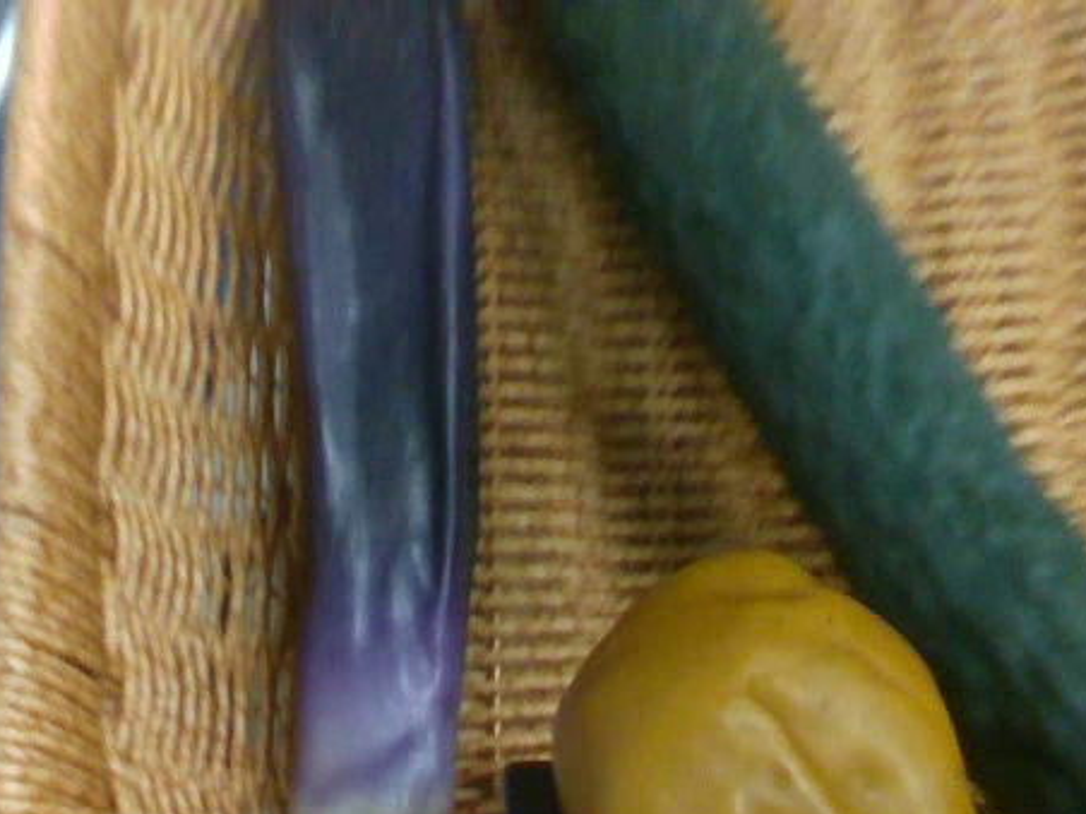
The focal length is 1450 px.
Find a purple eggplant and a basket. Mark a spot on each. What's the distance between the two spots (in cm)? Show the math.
Purple eggplant: pixel (371, 102), depth ≈ 27.3 cm
Basket: pixel (1053, 150), depth ≈ 28.6 cm
Difference across the image ≈ 13.2 cm
Depth difference = 28.6 − 27.3 = 1.3 cm
Distance = √(difference across the image² + depth difference²) = √(13.2² + 1.3²) = 13.3 cm
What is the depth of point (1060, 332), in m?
0.278
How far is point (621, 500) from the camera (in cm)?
28.2
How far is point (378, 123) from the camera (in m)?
0.272
